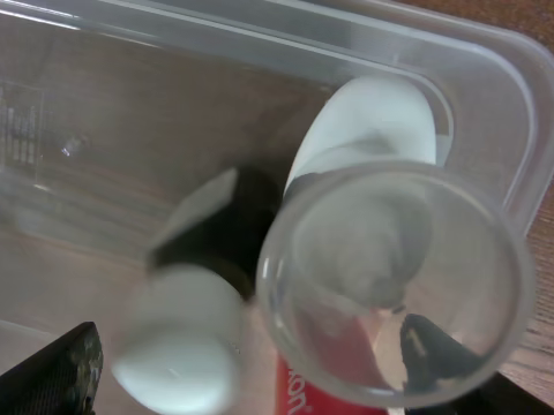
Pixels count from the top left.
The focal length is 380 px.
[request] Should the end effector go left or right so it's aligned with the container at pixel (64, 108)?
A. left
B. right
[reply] A. left
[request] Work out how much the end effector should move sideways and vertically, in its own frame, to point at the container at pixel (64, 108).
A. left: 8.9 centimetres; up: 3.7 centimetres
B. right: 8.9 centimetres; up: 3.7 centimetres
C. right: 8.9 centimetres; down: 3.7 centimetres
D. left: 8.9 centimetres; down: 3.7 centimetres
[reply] A. left: 8.9 centimetres; up: 3.7 centimetres
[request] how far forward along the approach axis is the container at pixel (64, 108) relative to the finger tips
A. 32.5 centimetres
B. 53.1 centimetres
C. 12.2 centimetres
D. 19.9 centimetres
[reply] C. 12.2 centimetres
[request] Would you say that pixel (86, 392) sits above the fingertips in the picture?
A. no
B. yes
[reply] A. no
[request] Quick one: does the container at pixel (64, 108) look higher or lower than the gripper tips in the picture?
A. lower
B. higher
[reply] B. higher
